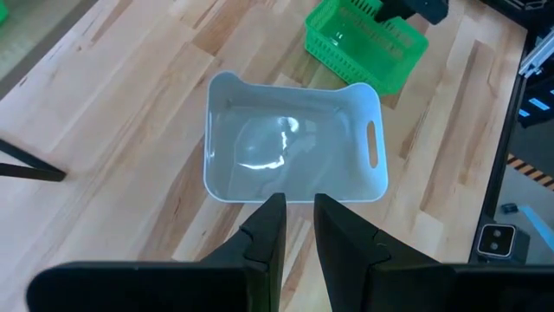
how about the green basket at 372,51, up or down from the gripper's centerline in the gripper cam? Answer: Up.
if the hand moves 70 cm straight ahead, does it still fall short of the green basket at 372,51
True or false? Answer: False.
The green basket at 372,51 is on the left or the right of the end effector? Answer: Right.
